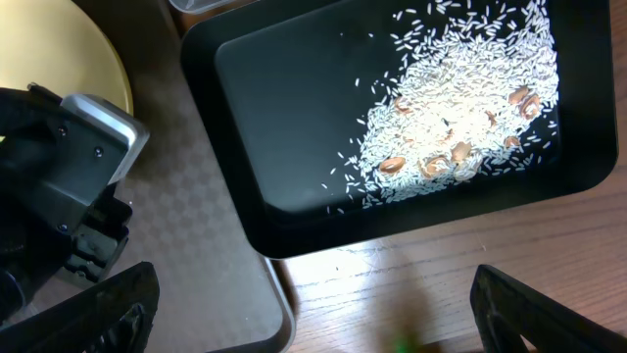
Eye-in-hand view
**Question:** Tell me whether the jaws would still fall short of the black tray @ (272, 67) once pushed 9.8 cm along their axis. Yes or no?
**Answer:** Yes.

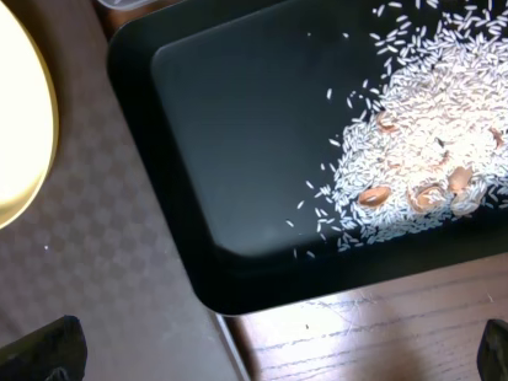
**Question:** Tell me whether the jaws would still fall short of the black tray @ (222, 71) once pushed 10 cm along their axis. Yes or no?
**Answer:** Yes.

